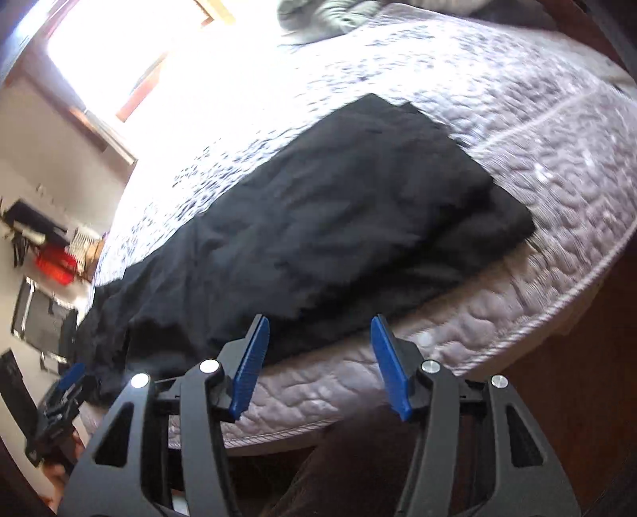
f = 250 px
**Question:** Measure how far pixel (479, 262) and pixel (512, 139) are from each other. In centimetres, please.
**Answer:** about 14.9 cm

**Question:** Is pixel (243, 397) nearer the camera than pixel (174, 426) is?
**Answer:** yep

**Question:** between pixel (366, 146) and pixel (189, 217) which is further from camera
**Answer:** pixel (189, 217)

